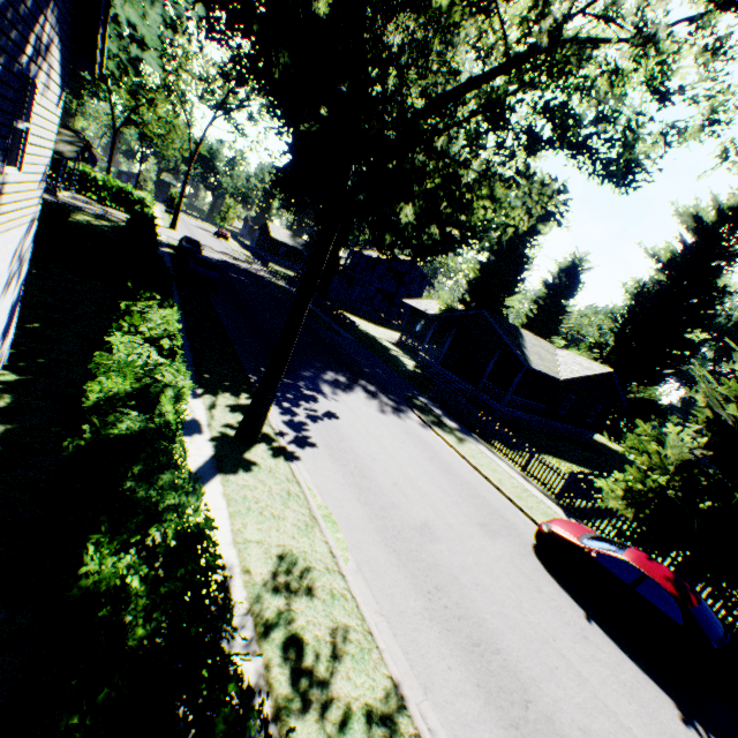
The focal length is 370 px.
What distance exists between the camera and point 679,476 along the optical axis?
12.5 meters

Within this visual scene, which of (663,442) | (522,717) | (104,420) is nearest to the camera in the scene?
(104,420)

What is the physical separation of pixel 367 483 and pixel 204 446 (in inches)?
181

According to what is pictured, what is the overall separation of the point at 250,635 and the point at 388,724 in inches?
87.6

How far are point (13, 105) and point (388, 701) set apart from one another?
1006 cm

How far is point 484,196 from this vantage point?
26.6 feet

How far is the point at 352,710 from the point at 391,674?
92 cm

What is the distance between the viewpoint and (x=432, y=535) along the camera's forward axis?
9.80m

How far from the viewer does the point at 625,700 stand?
24.2 feet

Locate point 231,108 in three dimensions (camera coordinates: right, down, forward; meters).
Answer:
(-16.66, -31.45, 44.62)

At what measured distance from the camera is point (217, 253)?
4744cm

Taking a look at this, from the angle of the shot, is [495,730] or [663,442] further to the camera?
[663,442]

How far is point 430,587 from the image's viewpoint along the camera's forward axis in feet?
26.2

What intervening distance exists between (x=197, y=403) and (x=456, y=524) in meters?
8.35

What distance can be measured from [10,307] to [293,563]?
809cm

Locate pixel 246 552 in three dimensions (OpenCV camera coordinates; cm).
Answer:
(-221, 331, 663)

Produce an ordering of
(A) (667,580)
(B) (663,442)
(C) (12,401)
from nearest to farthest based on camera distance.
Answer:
1. (C) (12,401)
2. (A) (667,580)
3. (B) (663,442)

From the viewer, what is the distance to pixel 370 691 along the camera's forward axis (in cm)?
534

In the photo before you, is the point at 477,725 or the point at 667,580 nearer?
the point at 477,725

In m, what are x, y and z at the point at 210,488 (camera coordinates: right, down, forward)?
(-3.34, 2.51, 7.76)

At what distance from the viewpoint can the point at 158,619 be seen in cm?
320

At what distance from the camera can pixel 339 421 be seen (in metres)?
14.2
